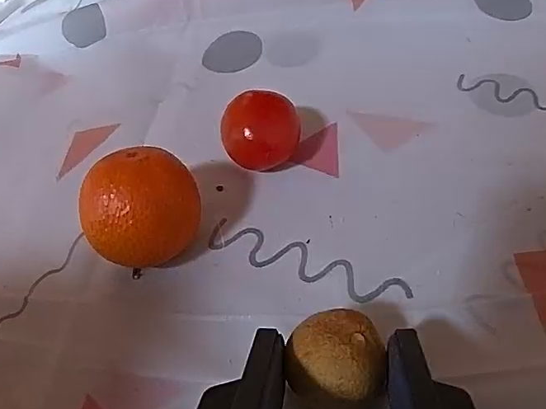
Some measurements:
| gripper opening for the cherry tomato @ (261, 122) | 2.7cm |
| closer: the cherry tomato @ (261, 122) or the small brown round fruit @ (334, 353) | The small brown round fruit |
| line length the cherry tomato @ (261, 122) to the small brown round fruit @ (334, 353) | 8.9cm |
